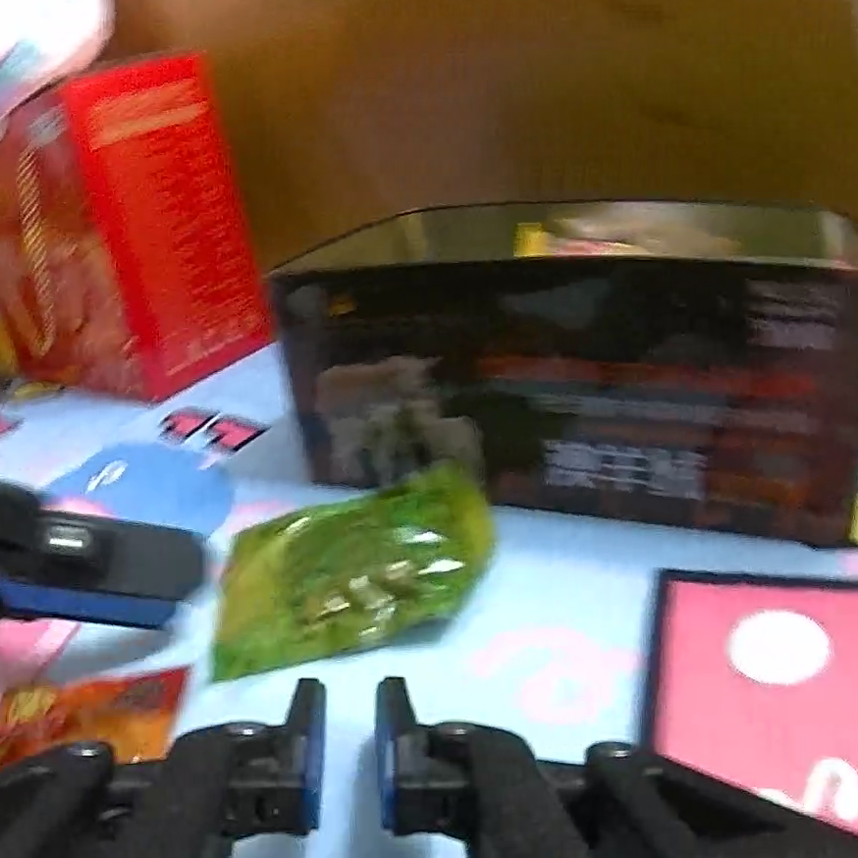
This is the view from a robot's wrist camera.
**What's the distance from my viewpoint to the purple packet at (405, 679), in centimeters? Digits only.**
No purple packet in view

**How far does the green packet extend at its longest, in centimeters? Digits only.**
8.7

